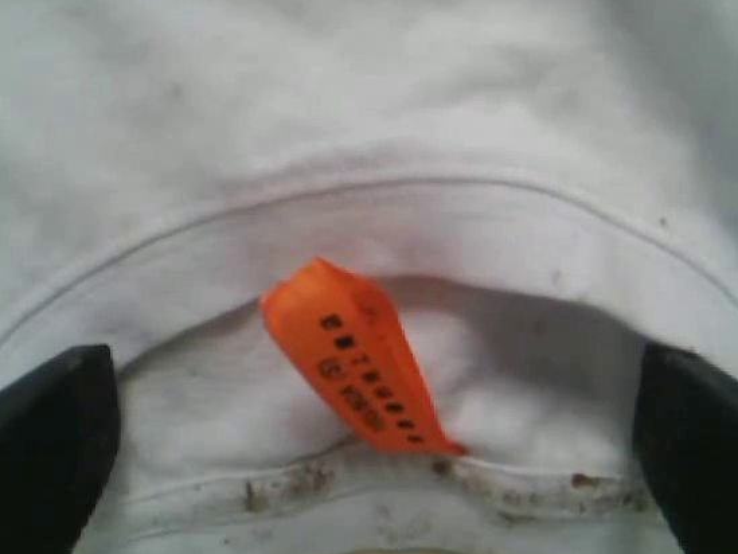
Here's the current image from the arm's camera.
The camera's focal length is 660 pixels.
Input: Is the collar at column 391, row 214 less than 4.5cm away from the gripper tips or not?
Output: yes
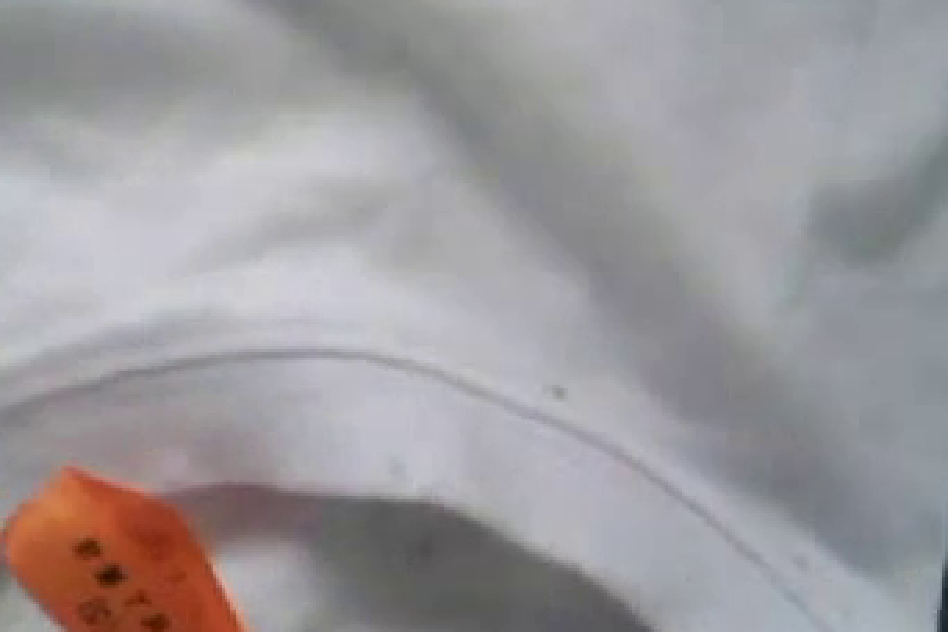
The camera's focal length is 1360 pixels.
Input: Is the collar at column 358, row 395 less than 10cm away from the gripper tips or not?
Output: yes
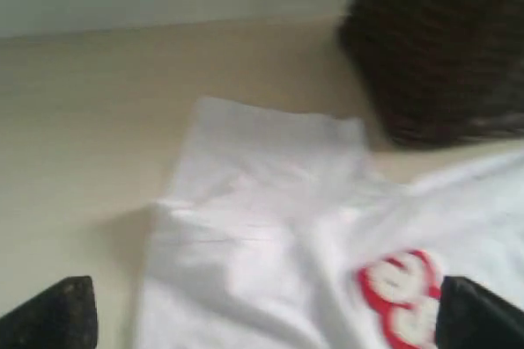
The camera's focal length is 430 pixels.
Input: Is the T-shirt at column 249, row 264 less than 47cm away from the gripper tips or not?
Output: yes
